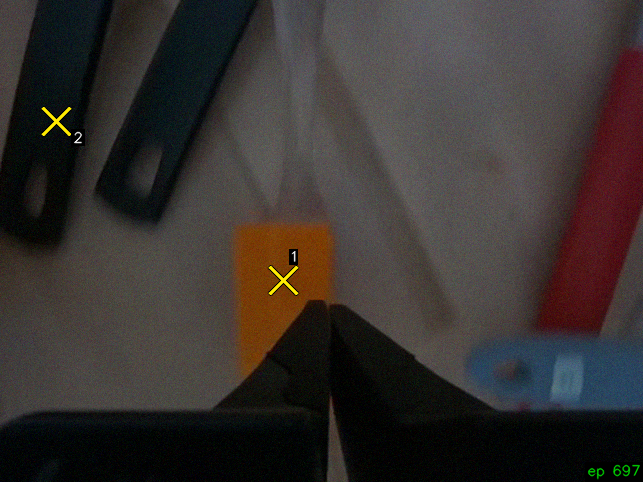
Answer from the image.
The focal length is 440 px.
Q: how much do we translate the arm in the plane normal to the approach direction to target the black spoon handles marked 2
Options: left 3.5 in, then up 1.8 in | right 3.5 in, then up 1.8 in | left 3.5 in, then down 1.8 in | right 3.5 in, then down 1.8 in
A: left 3.5 in, then up 1.8 in
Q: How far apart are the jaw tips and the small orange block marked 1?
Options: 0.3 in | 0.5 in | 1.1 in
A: 1.1 in
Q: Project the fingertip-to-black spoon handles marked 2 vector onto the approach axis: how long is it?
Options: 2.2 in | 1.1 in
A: 2.2 in
